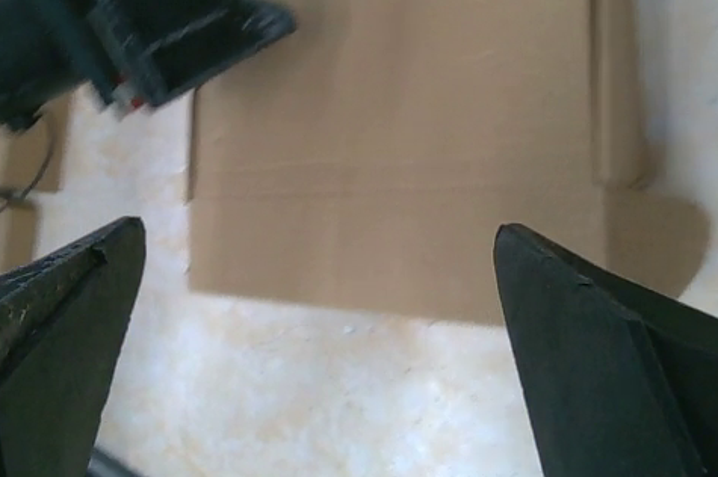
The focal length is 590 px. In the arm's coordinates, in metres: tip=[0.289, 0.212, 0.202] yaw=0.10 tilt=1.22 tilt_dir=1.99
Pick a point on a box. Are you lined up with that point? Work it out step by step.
Box: pixel (451, 97)
Where the gripper would land if lowered straight down: (566, 271)
Offset right in the image ≈ -0.022 m
Offset up in the image ≈ 0.077 m
Image right, in the arm's axes = (cos(yaw), sin(yaw)) = (cos(0.10), sin(0.10)) = (0.995, 0.100)
Image up, in the arm's axes = (-sin(yaw), cos(yaw)) = (-0.100, 0.995)
Move = offset right × image right + offset up × image up = -0.022 × (0.995, 0.100) + 0.077 × (-0.100, 0.995) = (-0.030, 0.074) m
Goal = tip + move = (0.289, 0.212) + (-0.030, 0.074) = (0.259, 0.286) m
Distance to move = √((-0.030)² + 0.074²) = 0.080 m
Lined up (within 0.02 m)? 0.080 ≥ 0.02, so no
